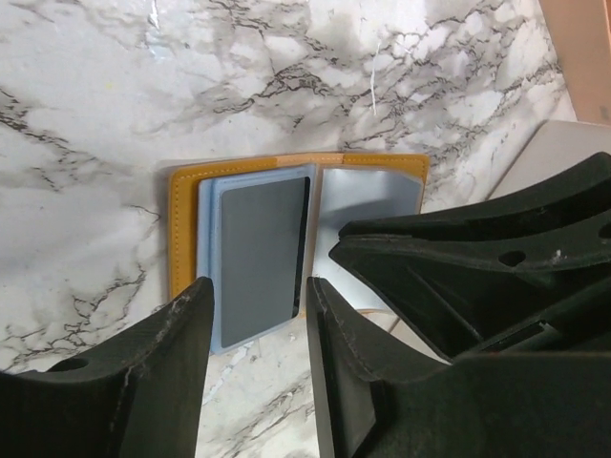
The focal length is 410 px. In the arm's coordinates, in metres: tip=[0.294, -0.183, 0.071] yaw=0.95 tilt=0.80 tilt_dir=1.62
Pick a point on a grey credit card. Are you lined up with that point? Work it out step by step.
Grey credit card: at (255, 253)
Where the gripper would land if lowered vertically: (195, 241)
Offset right in the image ≈ 0.032 m
Offset up in the image ≈ -0.016 m
Image right, in the arm's axes = (cos(yaw), sin(yaw)) = (cos(0.95), sin(0.95)) = (0.582, 0.813)
Image up, in the arm's axes = (-sin(yaw), cos(yaw)) = (-0.813, 0.582)
Move = offset right · image right + offset up · image up = 0.032 · (0.582, 0.813) + (-0.016) · (-0.813, 0.582) = (0.032, 0.017) m
Target = tip + move = (0.294, -0.183) + (0.032, 0.017) = (0.326, -0.166) m
Length of the move = √(0.032² + 0.017²) = 0.036 m
Lined up (within 0.02 m)? 0.036 ≥ 0.02, so no
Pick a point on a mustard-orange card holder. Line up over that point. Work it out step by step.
Mustard-orange card holder: at (180, 229)
Where the gripper would land if lowered vertically: (195, 241)
Offset right in the image ≈ -0.004 m
Offset up in the image ≈ 0.006 m
Image right, in the arm's axes = (cos(yaw), sin(yaw)) = (cos(0.95), sin(0.95)) = (0.582, 0.813)
Image up, in the arm's axes = (-sin(yaw), cos(yaw)) = (-0.813, 0.582)
Move = offset right · image right + offset up · image up = -0.004 · (0.582, 0.813) + 0.006 · (-0.813, 0.582) = (-0.007, 0.000) m
Target = tip + move = (0.294, -0.183) + (-0.007, 0.000) = (0.287, -0.183) m
Length of the move = √((-0.007)² + 0.000²) = 0.007 m
Lined up already (within 0.02 m)? 0.007 < 0.02, so yes
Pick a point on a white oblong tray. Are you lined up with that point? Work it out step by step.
White oblong tray: at (579, 142)
Where the gripper would land if lowered vertically: (195, 241)
Offset right in the image ≈ 0.354 m
Offset up in the image ≈ 0.006 m
Image right, in the arm's axes = (cos(yaw), sin(yaw)) = (cos(0.95), sin(0.95)) = (0.582, 0.813)
Image up, in the arm's axes = (-sin(yaw), cos(yaw)) = (-0.813, 0.582)
Move = offset right · image right + offset up · image up = 0.354 · (0.582, 0.813) + 0.006 · (-0.813, 0.582) = (0.201, 0.291) m
Target = tip + move = (0.294, -0.183) + (0.201, 0.291) = (0.495, 0.108) m
Length of the move = √(0.201² + 0.291²) = 0.354 m
Lined up (within 0.02 m)? 0.354 ≥ 0.02, so no
